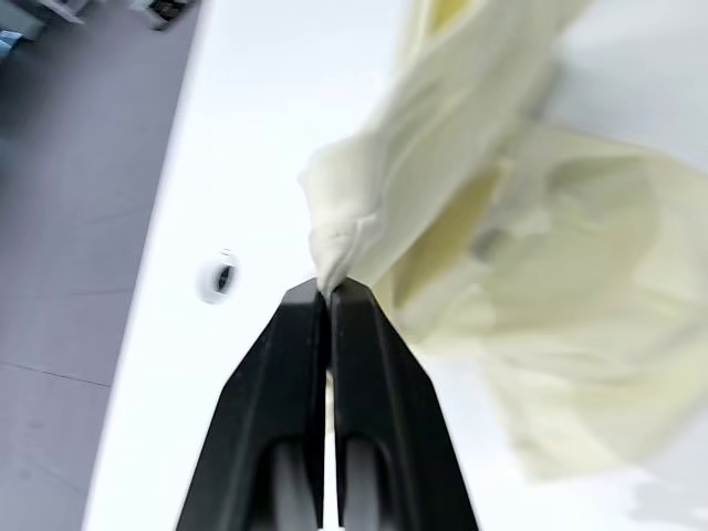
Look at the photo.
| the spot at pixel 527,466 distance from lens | 18.4cm |
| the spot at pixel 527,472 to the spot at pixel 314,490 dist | 17.5cm |
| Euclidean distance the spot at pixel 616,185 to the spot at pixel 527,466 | 16.4cm |
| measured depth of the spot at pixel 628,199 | 18.4cm |
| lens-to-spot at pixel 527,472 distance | 18.5cm |
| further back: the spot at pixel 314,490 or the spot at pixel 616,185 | the spot at pixel 616,185 |
